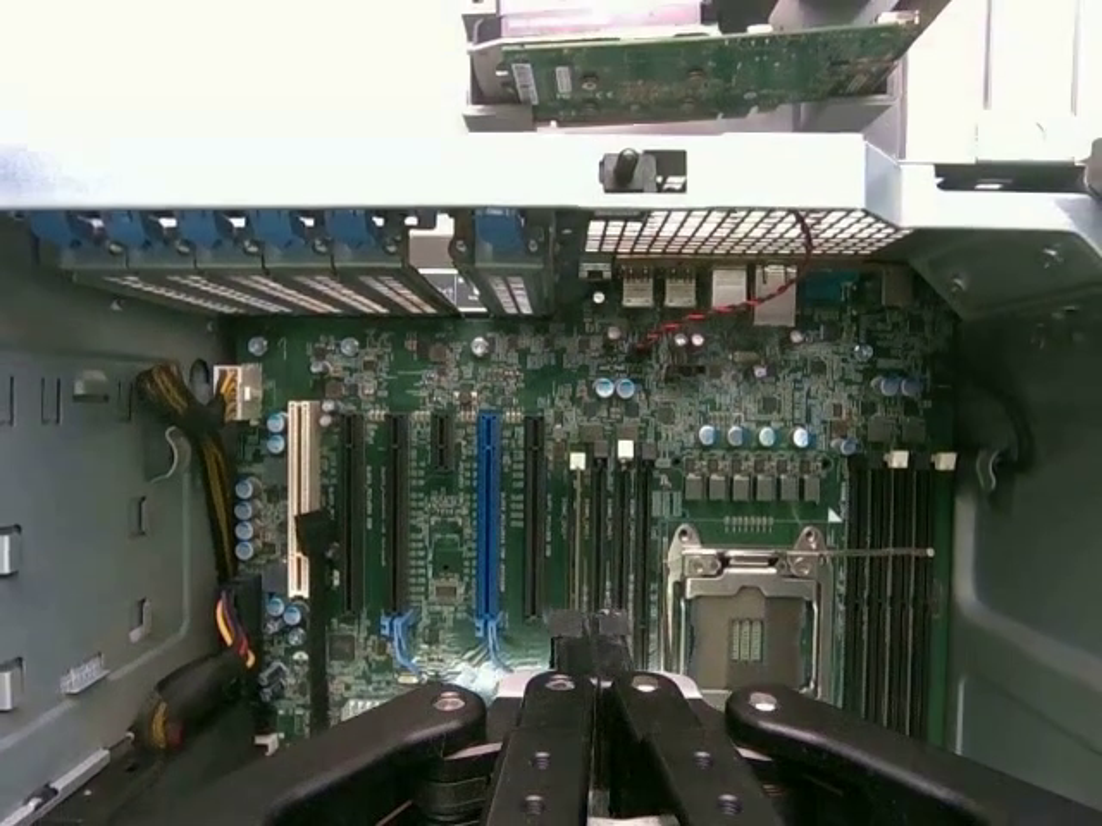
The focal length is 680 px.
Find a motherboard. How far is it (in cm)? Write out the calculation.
Position in the image: (725, 477)
Edges: (236, 503), (949, 503)
Size in the image = 949 - 236 = 713 px
True size ≈ 31.7 cm
Depth = focal length * true size / size in the image = 680 * 31.7 / 713 = 30.2 cm
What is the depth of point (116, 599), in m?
0.235
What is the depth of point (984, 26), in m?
0.314
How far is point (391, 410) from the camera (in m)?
0.304
